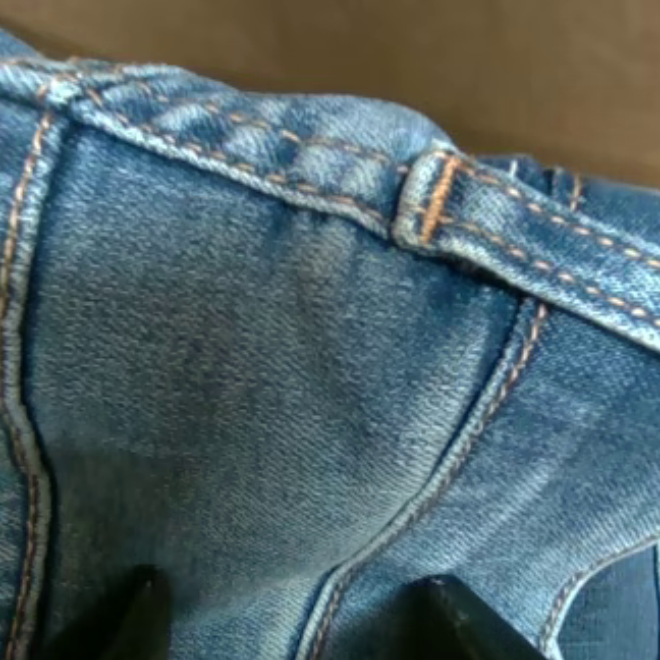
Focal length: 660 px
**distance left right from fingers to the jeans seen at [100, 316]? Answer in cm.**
Left by 2.3 cm.

